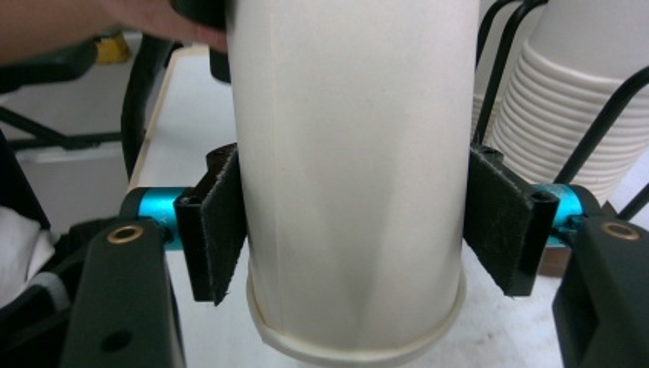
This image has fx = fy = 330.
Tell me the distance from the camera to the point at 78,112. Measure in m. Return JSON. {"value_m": 1.52}
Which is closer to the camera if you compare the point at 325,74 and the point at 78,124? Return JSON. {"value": "point at 325,74"}
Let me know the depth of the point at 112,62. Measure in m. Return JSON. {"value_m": 1.93}
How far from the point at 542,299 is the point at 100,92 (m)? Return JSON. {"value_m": 2.01}
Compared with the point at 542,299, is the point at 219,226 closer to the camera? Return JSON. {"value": true}
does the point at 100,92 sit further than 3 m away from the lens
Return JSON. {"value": false}
